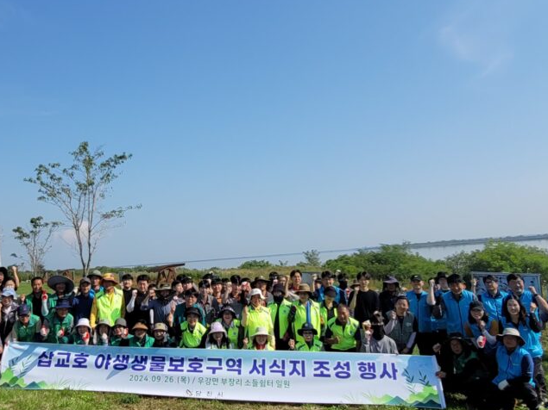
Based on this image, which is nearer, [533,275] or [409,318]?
[409,318]

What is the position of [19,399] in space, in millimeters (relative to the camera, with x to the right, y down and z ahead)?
(-3553, 2729, 6167)

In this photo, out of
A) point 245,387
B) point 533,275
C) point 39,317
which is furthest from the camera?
point 533,275

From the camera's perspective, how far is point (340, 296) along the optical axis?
9.18 m

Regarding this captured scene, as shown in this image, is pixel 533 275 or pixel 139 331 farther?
pixel 533 275

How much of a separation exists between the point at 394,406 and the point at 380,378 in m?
0.39

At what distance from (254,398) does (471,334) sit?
3.54 meters

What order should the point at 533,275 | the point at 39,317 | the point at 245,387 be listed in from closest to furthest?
the point at 245,387
the point at 39,317
the point at 533,275

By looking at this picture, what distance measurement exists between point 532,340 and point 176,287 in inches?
236

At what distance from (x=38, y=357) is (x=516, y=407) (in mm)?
6884

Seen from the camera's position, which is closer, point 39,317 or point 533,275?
point 39,317

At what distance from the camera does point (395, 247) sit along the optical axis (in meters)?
33.3

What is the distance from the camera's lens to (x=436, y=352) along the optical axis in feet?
25.0

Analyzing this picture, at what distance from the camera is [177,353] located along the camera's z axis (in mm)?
7014

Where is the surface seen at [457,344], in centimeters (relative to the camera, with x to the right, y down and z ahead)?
(261, 203, 729)

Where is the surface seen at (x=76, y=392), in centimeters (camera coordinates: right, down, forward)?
(-287, 273, 651)

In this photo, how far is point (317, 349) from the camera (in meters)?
7.69

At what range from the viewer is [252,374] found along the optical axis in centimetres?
673

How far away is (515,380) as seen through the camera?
646 centimetres

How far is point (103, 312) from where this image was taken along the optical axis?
7796 mm

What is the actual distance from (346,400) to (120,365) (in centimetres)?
328

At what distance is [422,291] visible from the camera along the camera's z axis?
8.54 metres

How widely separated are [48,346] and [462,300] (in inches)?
263
